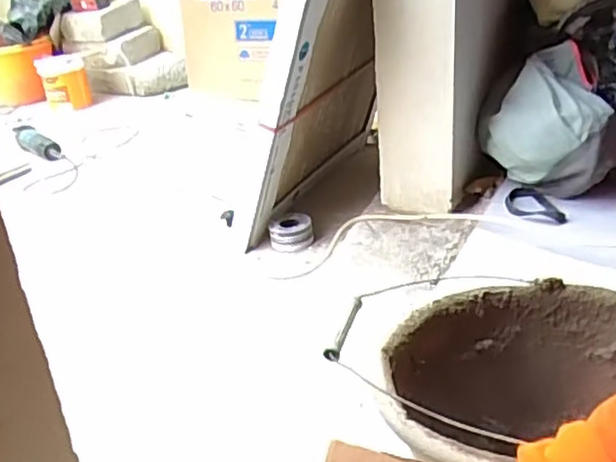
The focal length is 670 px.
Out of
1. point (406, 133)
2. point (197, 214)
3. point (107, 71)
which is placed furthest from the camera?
point (107, 71)

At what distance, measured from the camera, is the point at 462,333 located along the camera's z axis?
667mm

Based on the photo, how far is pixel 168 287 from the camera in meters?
1.55

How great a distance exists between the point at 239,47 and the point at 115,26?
26.08 inches

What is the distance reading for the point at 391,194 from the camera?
132.9 centimetres

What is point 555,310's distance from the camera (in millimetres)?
654

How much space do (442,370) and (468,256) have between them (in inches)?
18.08

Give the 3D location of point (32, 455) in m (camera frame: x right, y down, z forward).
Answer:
(-0.197, 0.160, 0.470)

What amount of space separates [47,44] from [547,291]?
2392 mm

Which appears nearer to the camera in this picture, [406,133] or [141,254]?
[406,133]

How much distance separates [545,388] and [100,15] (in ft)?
7.82

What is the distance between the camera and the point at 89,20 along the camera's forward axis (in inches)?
101.64

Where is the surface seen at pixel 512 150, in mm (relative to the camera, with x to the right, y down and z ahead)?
(374, -147, 1229)

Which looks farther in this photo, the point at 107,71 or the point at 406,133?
the point at 107,71

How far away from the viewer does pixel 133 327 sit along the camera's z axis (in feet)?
5.24

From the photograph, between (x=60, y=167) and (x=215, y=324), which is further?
(x=60, y=167)

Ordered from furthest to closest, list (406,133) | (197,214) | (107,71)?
1. (107,71)
2. (197,214)
3. (406,133)

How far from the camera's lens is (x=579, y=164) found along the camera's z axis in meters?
1.18

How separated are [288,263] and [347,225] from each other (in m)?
0.15

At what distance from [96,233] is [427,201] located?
920mm

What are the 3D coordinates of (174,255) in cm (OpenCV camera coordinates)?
(-32.6, 5.9, 162.0)

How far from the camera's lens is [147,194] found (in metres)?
1.89

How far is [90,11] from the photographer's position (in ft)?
8.40
